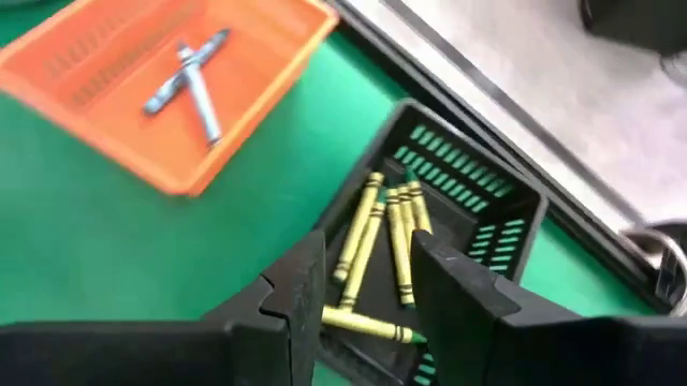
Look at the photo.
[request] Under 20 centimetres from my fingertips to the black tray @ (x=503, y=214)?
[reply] yes
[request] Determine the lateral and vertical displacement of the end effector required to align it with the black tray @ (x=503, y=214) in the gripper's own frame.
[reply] right: 9.9 centimetres; down: 4.3 centimetres
